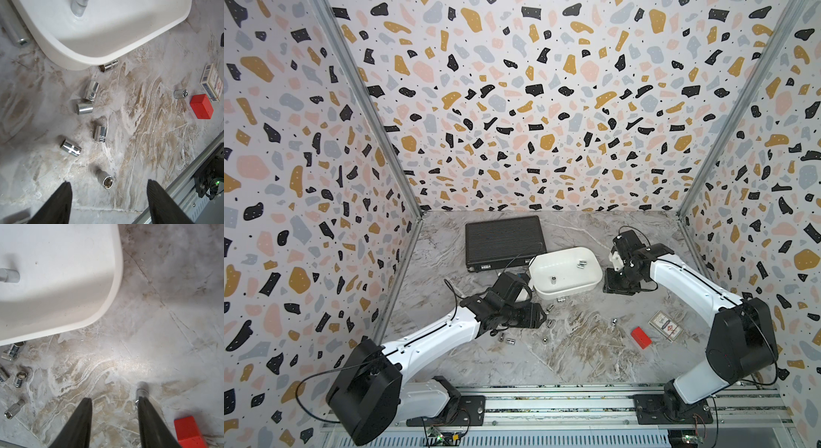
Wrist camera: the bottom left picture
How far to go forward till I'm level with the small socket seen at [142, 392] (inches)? 2.9 in
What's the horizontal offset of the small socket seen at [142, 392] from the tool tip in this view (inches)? right by 1.5 in
